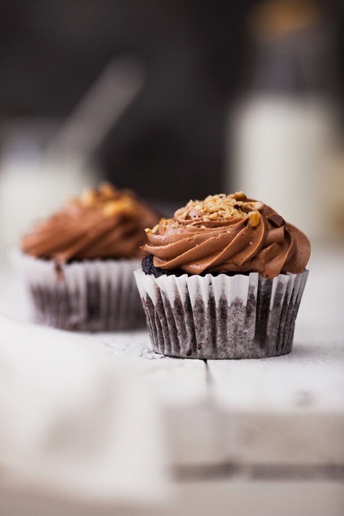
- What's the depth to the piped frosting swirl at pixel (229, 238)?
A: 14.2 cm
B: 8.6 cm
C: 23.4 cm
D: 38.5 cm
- D
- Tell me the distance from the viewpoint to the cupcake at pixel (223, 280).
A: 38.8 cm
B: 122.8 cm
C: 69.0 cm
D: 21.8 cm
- A
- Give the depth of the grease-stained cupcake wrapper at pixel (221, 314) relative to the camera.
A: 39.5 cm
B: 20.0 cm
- A
